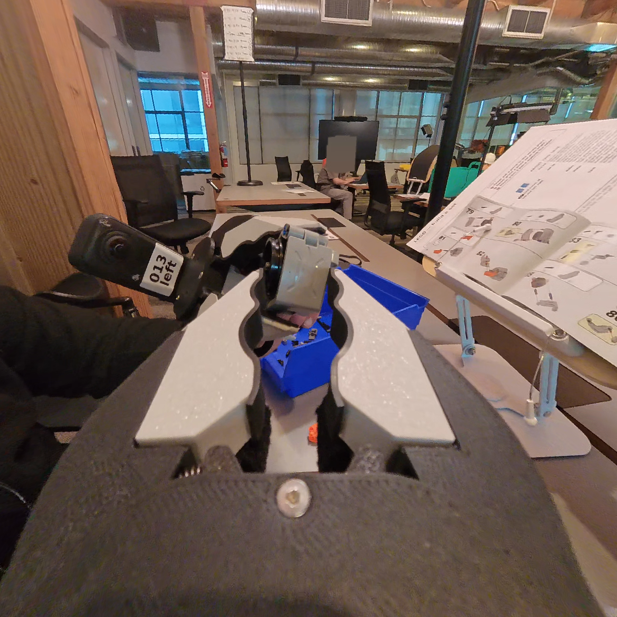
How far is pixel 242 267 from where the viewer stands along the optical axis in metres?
0.218

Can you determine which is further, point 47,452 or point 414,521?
point 47,452

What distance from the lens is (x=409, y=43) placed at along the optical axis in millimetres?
4570

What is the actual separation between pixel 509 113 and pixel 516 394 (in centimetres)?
217.8

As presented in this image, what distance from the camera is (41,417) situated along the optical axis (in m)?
0.484

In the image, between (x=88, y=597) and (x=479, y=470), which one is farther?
(x=479, y=470)

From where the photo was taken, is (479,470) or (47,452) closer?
(479,470)

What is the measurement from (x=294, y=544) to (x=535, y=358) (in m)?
0.649

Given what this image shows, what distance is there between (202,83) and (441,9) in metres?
3.449

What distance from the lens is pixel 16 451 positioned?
25.3 cm

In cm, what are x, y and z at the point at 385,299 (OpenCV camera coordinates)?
(15.6, -2.1, 59.5)

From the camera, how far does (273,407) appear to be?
0.427 meters

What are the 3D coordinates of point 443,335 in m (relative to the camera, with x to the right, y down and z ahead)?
(0.273, 0.053, 0.601)

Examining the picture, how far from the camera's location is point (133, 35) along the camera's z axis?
13.870ft

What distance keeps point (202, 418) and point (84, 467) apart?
2.3 centimetres

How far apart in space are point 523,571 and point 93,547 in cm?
6.4

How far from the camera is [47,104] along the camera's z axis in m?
0.463

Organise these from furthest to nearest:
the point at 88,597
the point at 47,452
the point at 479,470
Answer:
the point at 47,452 → the point at 479,470 → the point at 88,597

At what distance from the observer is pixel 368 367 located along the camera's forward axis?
8.1 cm

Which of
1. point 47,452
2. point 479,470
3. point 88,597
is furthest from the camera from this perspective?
point 47,452

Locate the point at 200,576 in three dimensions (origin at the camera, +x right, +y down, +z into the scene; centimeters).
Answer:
(-1.5, 3.8, 4.2)

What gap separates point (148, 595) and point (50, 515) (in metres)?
0.025

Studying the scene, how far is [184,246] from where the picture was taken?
7.828 feet
